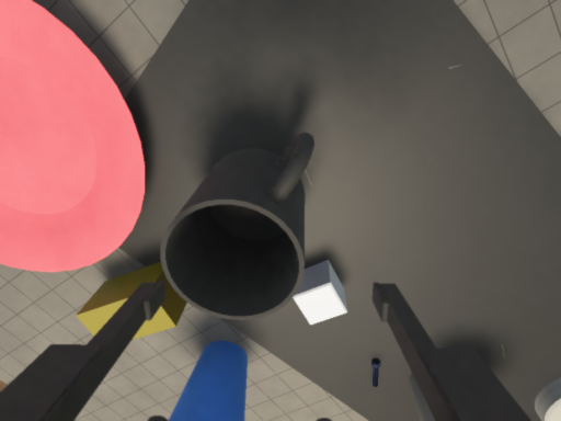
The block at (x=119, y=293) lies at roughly 0.293 meters from the camera.
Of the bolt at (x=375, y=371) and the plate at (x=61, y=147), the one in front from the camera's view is the plate.
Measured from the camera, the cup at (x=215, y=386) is 0.307 meters away.
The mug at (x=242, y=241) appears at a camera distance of 0.290 meters.
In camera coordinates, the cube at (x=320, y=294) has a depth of 0.278 meters.
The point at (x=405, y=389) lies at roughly 0.373 meters from the camera.
